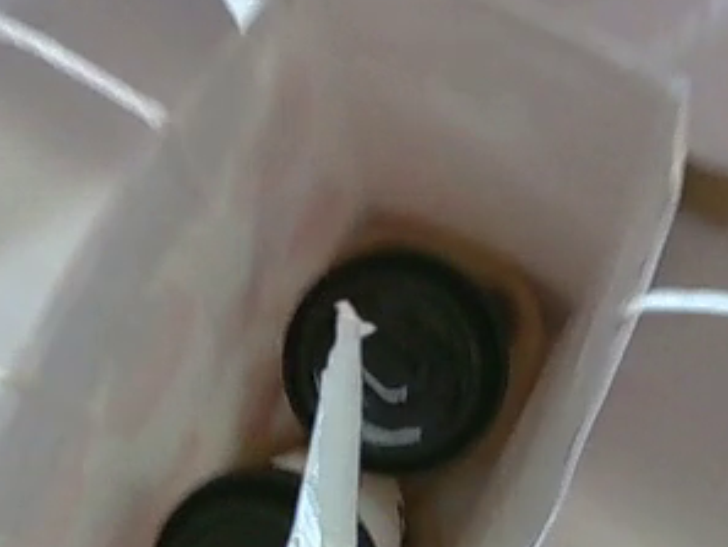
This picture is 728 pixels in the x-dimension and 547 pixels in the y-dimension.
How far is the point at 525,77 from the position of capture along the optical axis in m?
0.282

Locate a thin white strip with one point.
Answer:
(332,442)

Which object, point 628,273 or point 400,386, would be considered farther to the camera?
point 400,386

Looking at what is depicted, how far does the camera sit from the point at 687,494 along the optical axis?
1.518ft

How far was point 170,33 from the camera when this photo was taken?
0.570m

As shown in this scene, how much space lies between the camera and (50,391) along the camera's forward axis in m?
0.254

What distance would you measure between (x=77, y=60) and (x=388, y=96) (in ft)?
0.985

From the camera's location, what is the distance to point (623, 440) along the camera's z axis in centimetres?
47.3

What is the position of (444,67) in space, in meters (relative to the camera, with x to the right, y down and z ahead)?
(0.025, -0.064, 0.301)

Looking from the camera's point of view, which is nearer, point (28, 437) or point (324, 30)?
point (28, 437)

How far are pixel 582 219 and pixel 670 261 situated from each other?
0.176m

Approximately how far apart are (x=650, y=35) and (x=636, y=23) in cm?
1.0

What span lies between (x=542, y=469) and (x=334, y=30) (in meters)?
0.151

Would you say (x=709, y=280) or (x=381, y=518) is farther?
(x=709, y=280)

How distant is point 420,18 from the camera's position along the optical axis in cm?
28.1

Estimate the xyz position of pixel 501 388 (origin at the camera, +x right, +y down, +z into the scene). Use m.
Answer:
(0.051, 0.044, 0.366)

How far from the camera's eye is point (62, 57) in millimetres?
570

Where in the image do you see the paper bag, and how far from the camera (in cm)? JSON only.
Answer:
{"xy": [170, 322], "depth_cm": 31.7}

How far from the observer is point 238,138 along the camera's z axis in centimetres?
29.8
